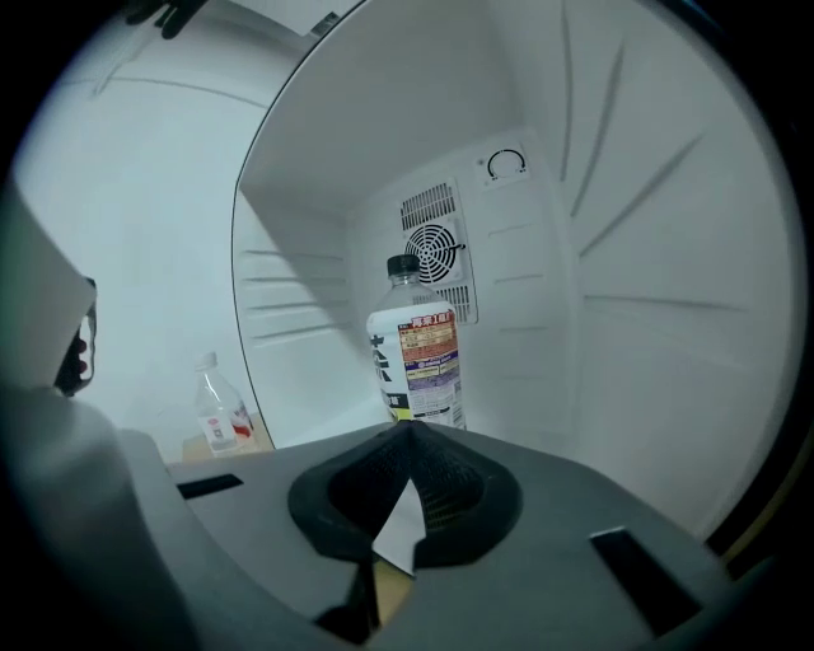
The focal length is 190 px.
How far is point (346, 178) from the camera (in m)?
0.25
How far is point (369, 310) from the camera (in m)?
0.34
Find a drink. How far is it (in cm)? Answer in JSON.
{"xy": [417, 356], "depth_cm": 14.5}
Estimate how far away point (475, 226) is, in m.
0.22
